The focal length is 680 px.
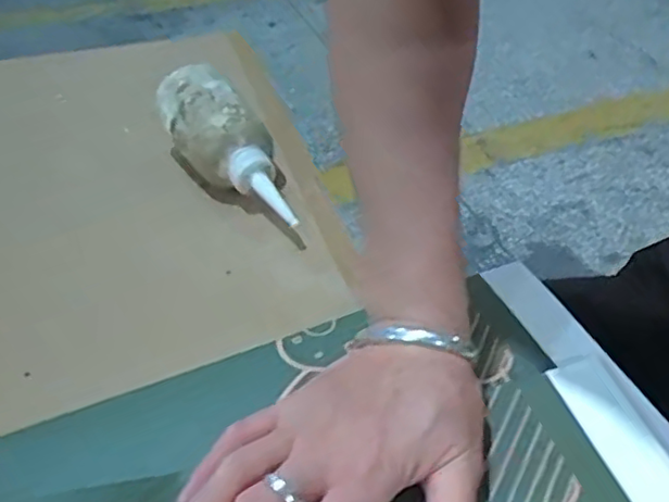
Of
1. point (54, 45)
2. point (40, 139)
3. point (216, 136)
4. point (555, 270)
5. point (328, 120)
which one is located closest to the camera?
point (216, 136)

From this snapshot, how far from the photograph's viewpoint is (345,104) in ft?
0.977

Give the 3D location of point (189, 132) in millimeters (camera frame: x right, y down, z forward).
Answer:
(-99, -82, 480)

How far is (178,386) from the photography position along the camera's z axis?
0.369m

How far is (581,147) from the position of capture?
6.279ft

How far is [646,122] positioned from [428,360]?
197.5cm

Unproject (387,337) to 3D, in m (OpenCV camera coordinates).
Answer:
(0.026, 0.042, 0.329)

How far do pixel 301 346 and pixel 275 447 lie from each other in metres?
0.091

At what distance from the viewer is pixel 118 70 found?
69.7 centimetres

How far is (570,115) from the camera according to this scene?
2085mm

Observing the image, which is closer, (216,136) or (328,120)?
(216,136)

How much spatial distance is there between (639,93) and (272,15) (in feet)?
4.310

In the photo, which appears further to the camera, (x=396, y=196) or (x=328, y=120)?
(x=328, y=120)

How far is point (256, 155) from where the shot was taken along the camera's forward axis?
1.529 feet

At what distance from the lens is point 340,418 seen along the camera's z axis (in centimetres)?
30.2

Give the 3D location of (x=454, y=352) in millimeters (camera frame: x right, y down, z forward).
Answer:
(57, 48, 318)

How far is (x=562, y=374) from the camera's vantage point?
1.185 feet

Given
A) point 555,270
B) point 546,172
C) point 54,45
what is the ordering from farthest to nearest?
1. point 54,45
2. point 546,172
3. point 555,270

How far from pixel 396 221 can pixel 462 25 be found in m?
0.095

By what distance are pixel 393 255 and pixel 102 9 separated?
2.197m

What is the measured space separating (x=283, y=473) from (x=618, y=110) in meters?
2.091

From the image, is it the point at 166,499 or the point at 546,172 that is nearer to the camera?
the point at 166,499

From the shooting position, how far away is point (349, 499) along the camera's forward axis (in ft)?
0.924
